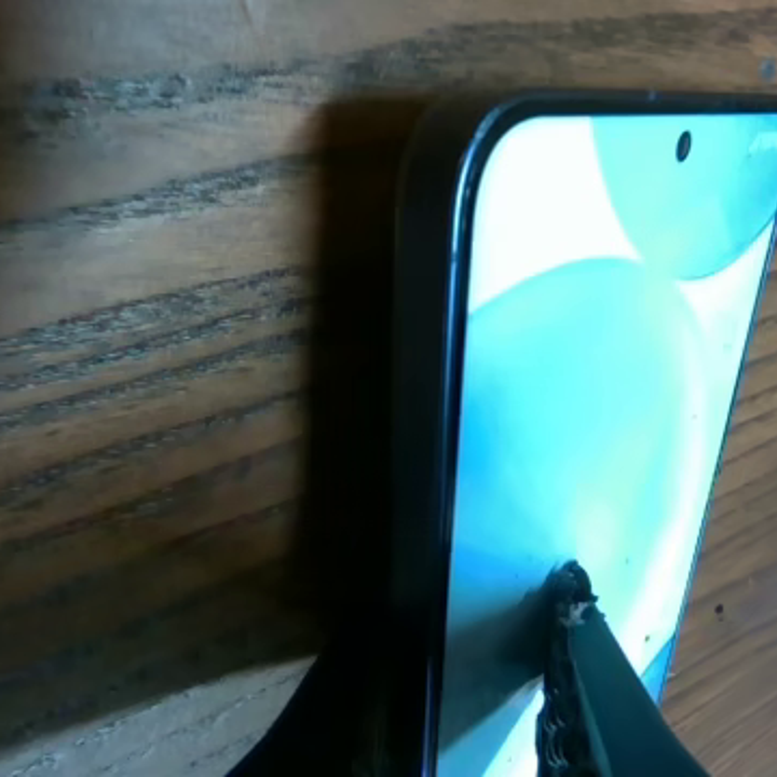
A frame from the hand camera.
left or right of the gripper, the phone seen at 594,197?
Right, that's it.
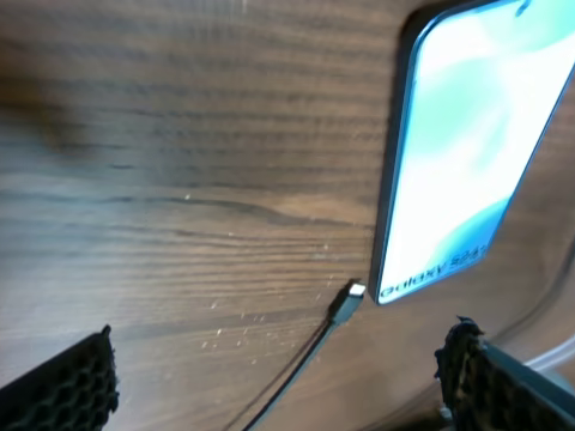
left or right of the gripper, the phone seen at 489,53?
Right, that's it.
